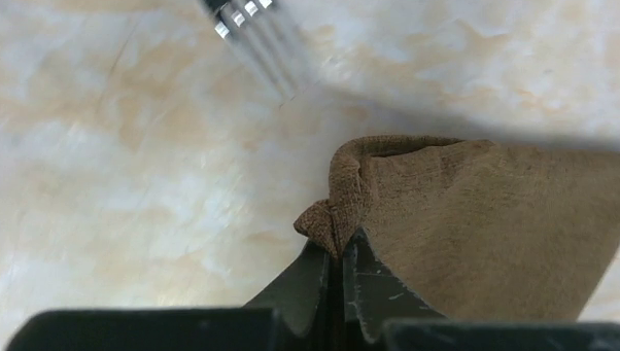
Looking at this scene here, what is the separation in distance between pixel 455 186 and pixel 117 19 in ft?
0.507

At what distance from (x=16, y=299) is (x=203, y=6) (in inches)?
5.52

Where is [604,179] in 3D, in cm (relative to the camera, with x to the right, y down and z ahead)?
(16.3, 0.2, 23.4)

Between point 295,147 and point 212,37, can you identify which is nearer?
point 212,37

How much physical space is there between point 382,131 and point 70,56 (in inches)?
4.75

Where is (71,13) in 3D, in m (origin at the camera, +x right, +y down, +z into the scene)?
(-0.076, -0.051, 0.145)

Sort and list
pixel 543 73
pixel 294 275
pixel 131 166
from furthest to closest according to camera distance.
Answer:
pixel 543 73 → pixel 131 166 → pixel 294 275

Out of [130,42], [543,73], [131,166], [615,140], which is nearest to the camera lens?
[130,42]

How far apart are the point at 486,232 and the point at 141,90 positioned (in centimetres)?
17.2

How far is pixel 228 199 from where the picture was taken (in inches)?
7.51

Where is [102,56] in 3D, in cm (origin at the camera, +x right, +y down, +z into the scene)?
(-6.9, -4.0, 15.3)

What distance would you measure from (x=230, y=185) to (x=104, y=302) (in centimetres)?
7.6

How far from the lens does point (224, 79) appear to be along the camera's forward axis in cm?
16.7

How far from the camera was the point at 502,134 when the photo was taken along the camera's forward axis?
212mm

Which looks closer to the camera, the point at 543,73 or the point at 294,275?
the point at 294,275

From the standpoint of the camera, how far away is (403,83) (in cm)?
18.6

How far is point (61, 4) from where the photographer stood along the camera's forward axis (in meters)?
0.144

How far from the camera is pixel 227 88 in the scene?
0.169 m

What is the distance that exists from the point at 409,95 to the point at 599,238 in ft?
0.521

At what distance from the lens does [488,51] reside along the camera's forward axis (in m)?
0.189

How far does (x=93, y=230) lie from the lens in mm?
182

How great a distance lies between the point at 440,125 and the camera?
0.200 m

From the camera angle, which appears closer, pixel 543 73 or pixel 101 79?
pixel 101 79
